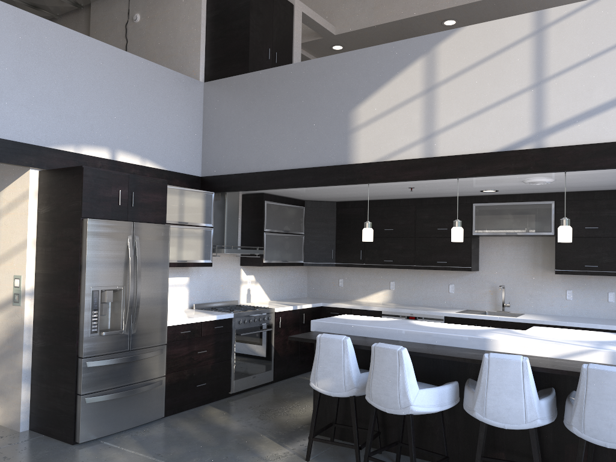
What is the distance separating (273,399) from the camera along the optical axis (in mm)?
5605

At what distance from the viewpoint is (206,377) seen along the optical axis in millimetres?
5306

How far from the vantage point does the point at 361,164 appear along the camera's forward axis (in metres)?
5.00

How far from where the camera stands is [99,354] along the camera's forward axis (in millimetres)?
4251

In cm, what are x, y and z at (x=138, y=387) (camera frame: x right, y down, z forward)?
(-145, 127, 458)

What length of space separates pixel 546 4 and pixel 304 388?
541cm

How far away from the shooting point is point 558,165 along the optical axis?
13.4 ft

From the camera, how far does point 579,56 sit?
4.06m

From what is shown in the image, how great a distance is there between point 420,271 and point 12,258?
4.77m

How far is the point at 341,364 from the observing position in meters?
3.80

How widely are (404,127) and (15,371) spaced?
3.96 metres

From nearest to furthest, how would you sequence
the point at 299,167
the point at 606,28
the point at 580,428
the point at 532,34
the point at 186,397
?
the point at 580,428 → the point at 606,28 → the point at 532,34 → the point at 186,397 → the point at 299,167

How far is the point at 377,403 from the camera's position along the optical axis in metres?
3.52

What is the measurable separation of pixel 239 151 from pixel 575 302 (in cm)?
417

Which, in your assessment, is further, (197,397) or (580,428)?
(197,397)

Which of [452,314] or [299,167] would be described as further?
[452,314]

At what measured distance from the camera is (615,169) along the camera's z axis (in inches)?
175

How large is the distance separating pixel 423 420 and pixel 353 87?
306cm

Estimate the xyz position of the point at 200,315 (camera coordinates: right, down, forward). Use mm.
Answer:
(-1083, 770, 5381)

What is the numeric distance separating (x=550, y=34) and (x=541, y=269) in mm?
3015

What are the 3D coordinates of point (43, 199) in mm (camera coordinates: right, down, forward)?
(-2233, -336, 4496)

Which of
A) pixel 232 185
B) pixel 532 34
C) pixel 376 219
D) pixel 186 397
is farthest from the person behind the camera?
pixel 376 219
